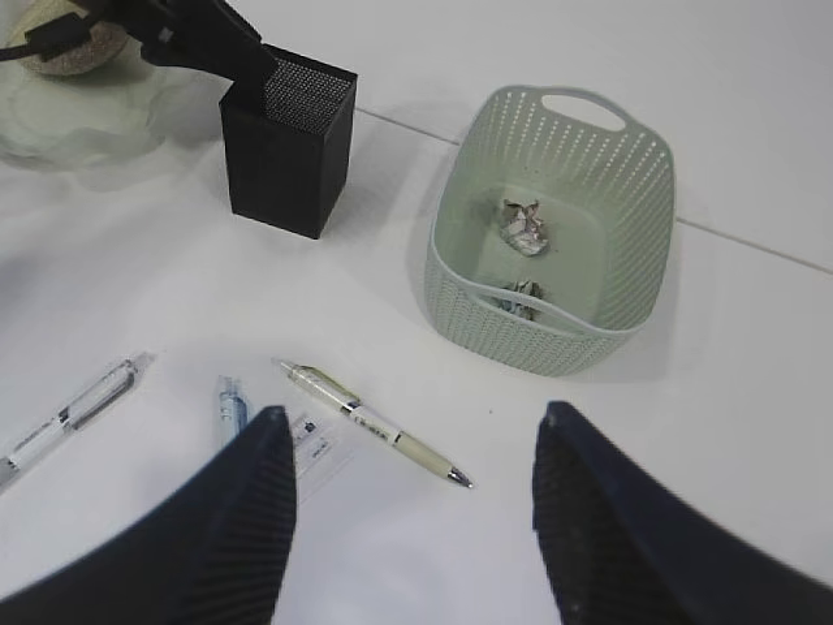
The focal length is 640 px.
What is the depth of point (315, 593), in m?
0.357
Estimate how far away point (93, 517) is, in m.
0.364
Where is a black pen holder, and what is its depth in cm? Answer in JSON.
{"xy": [288, 129], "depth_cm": 41.5}
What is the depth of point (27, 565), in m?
0.345
